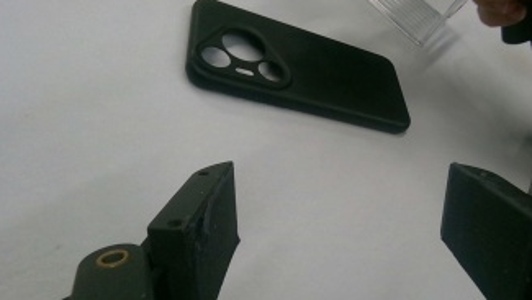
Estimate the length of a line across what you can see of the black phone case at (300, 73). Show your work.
Physical size ≈ 16.3 cm
Opposite edges: (190, 37), (406, 109)
Size in pixels = √((406 - 190)² + (109 - 37)²) = 228 px
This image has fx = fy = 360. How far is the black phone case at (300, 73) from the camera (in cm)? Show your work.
Depth = focal length · physical size / size in pixels = 360 · 16.3 / 228 = 25.7 cm
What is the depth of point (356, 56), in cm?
28.3
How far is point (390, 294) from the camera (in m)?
0.198
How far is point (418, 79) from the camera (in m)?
0.323
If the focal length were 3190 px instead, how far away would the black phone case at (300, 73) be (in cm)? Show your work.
Depth = focal length · physical size / size in pixels = 3190 · 16.3 / 228 = 228.1 cm
